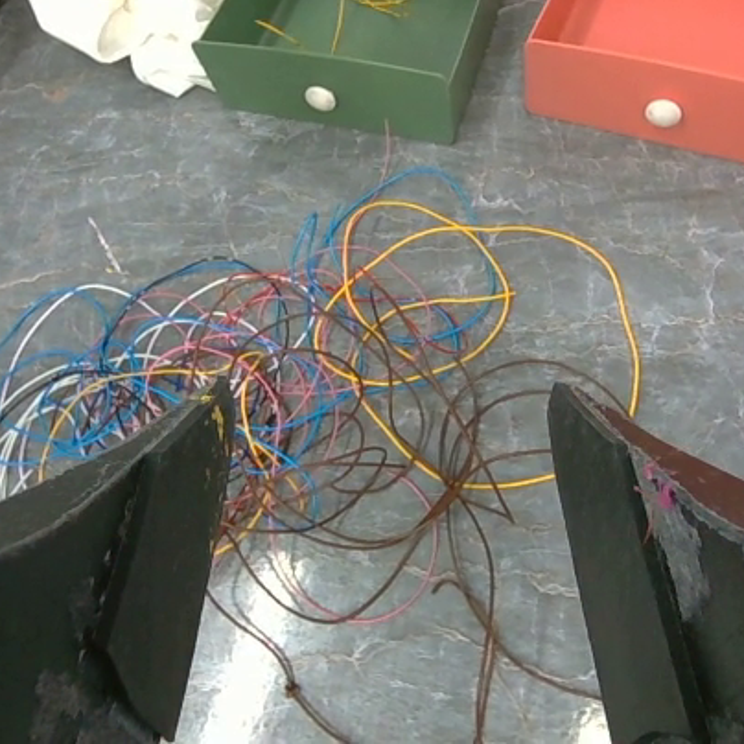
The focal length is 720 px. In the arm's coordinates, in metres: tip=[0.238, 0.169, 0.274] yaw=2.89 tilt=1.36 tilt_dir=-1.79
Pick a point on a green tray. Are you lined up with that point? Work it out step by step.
Green tray: at (400, 72)
Where the gripper would land if it went straight down: (476, 575)
Gap right in the image ≈ -0.025 m
Gap up in the image ≈ 0.288 m
Image right, in the arm's axes = (cos(yaw), sin(yaw)) = (cos(2.89), sin(2.89)) = (-0.969, 0.249)
Image up, in the arm's axes = (-sin(yaw), cos(yaw)) = (-0.249, -0.969)
Move = gap right × image right + gap up × image up = -0.025 × (-0.969, 0.249) + 0.288 × (-0.249, -0.969) = (-0.047, -0.285) m
Target = tip + move = (0.238, 0.169) + (-0.047, -0.285) = (0.191, -0.116) m
Distance to move = √((-0.047)² + (-0.285)²) = 0.289 m
Lined up (within 0.02 m)? 0.289 ≥ 0.02, so no
